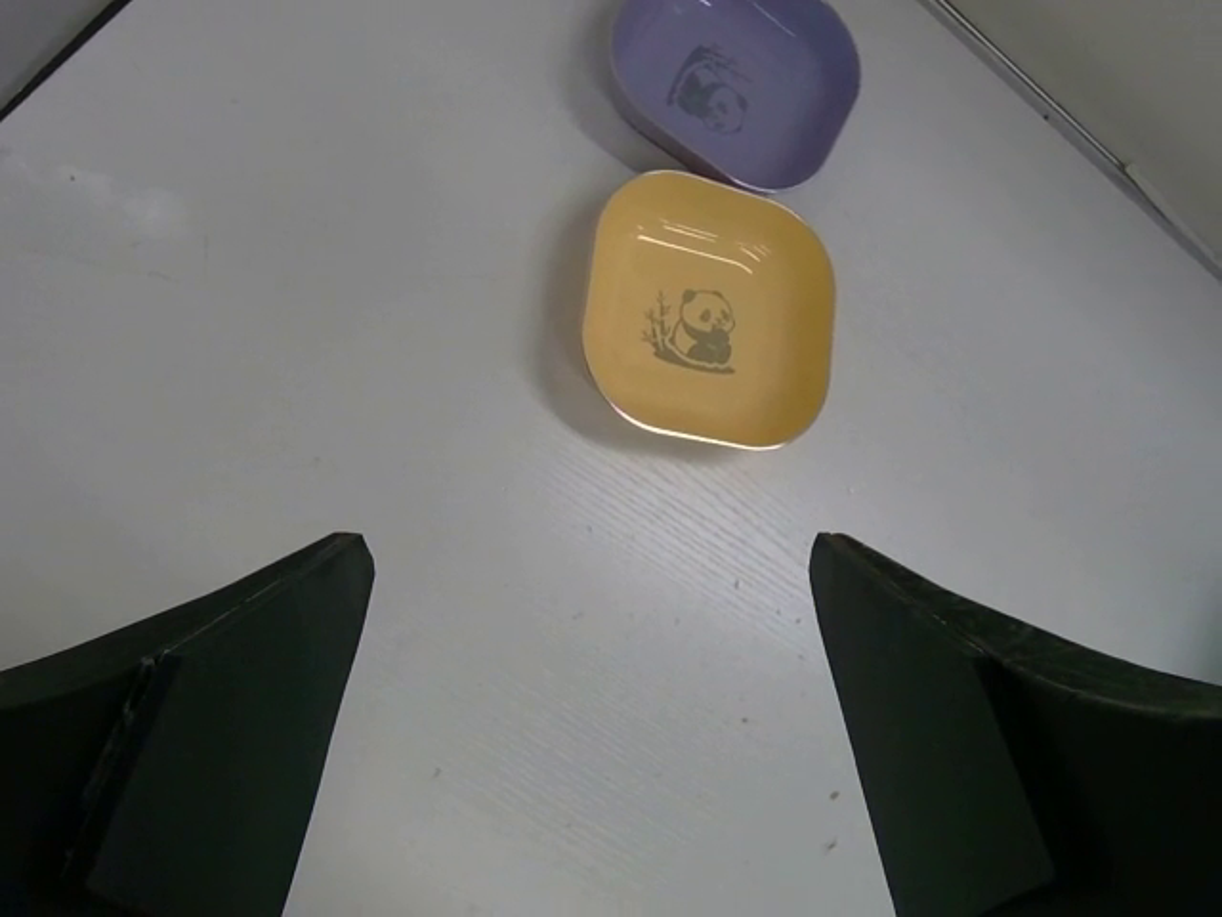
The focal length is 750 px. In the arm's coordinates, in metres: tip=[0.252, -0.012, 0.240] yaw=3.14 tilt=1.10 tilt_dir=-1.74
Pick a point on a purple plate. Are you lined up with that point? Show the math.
Purple plate: pixel (737, 86)
Where the gripper would land if lowered straight down: (459, 583)
Gap right in the picture ~ 0.156 m
Gap up in the picture ~ 0.297 m
Picture right, in the arm's axes = (cos(yaw), sin(yaw)) = (cos(3.14), sin(3.14)) = (-1.000, 0.002)
Picture up, in the arm's axes = (-sin(yaw), cos(yaw)) = (-0.002, -1.000)
Move = gap right * picture right + gap up * picture up = 0.156 * (-1.000, 0.002) + 0.297 * (-0.002, -1.000) = (-0.157, -0.297) m
New position = tip + move = (0.252, -0.012) + (-0.157, -0.297) = (0.095, -0.309) m
Distance to move = sqrt((-0.157)**2 + (-0.297)**2) = 0.336 m
Lined up (within 0.02 m)? 0.336 >= 0.02, so no
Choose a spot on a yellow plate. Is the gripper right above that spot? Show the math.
Yellow plate: pixel (711, 310)
Where the gripper would land if lowered straight down: (459, 583)
Gap right in the picture ~ 0.136 m
Gap up in the picture ~ 0.153 m
Picture right, in the arm's axes = (cos(yaw), sin(yaw)) = (cos(3.14), sin(3.14)) = (-1.000, 0.002)
Picture up, in the arm's axes = (-sin(yaw), cos(yaw)) = (-0.002, -1.000)
Move = gap right * picture right + gap up * picture up = 0.136 * (-1.000, 0.002) + 0.153 * (-0.002, -1.000) = (-0.136, -0.153) m
New position = tip + move = (0.252, -0.012) + (-0.136, -0.153) = (0.116, -0.165) m
Distance to move = sqrt((-0.136)**2 + (-0.153)**2) = 0.205 m
Lined up (within 0.02 m)? 0.205 >= 0.02, so no
